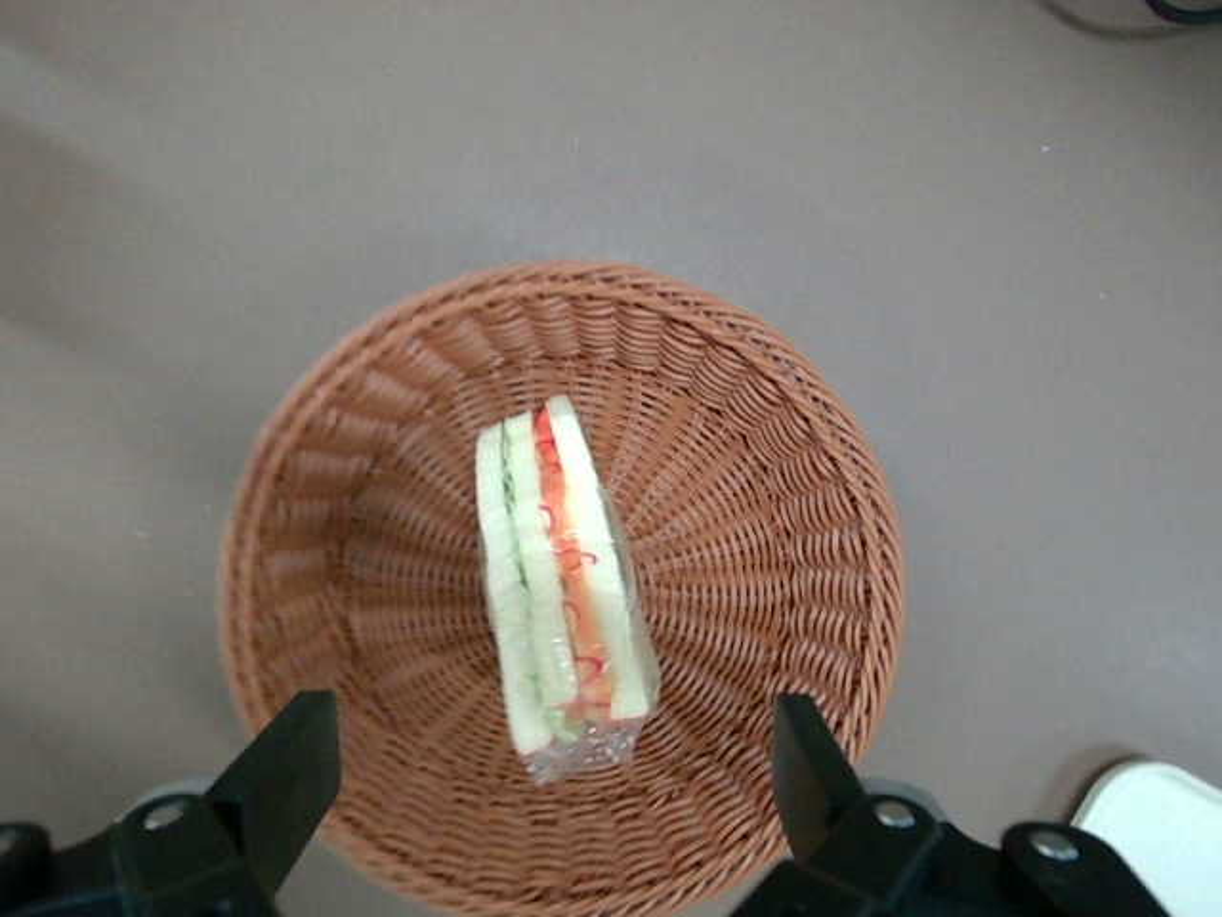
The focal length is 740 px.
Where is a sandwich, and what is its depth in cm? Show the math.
Position in the image: (558, 575)
Edges: (488, 606), (632, 569)
Size in pixels = sqrt((632 - 488)**2 + (606 - 569)**2) = 149 px
Real size ~ 5.5 cm
Depth = focal length * real size / size in pixels = 740 * 5.5 / 149 = 27.3 cm
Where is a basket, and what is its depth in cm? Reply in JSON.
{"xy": [764, 478], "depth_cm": 36.1}
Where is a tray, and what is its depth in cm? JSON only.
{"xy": [1167, 830], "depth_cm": 39.3}
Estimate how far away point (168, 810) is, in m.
0.105
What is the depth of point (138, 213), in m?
0.346
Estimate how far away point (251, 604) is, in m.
0.312
